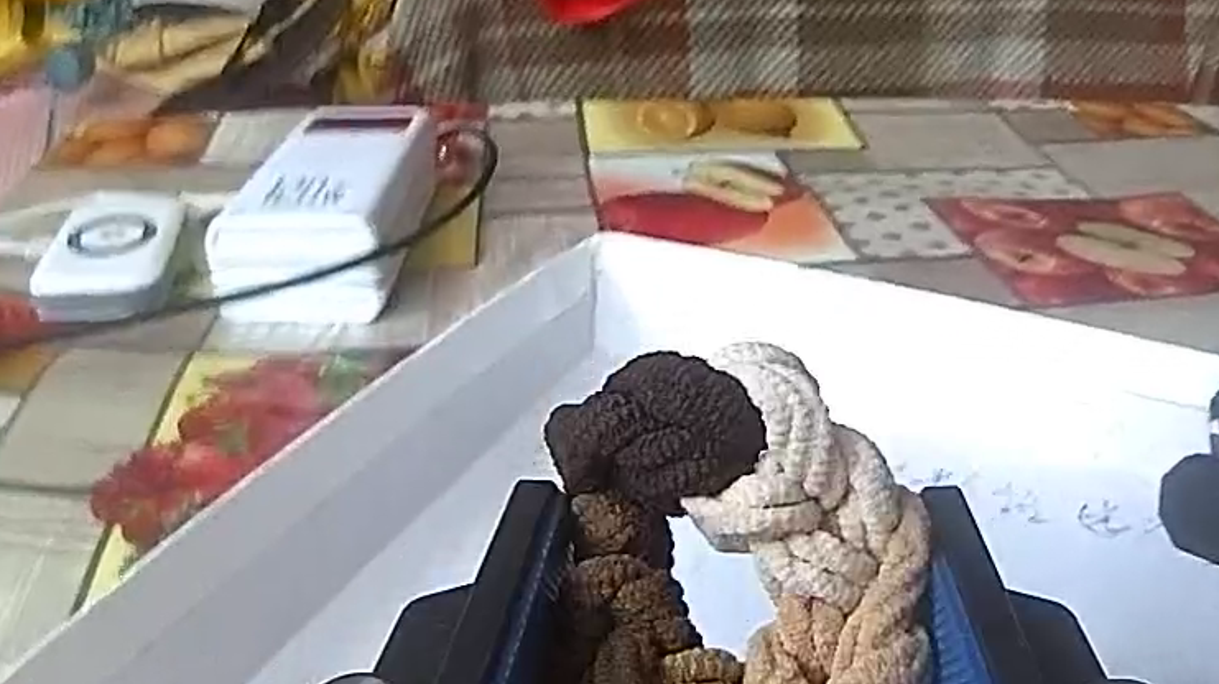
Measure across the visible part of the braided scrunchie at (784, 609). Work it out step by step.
Physical span ≈ 3.6 cm
Opposite edges: (564, 607), (916, 611)
Span in pixels = √((916 - 564)² + (611 - 607)²) = 352 px
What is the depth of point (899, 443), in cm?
29.6
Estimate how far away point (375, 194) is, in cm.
36.4
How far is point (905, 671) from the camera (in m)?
0.094
